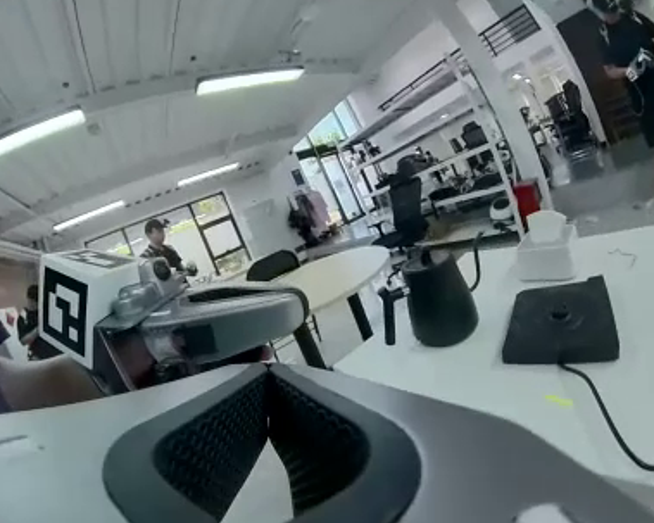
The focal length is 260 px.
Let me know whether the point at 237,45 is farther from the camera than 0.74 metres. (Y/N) Y
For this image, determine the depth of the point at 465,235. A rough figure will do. 2.9 metres
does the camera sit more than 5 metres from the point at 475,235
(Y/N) N
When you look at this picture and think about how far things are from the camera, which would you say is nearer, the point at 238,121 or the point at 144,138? The point at 144,138
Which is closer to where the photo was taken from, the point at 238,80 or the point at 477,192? The point at 238,80
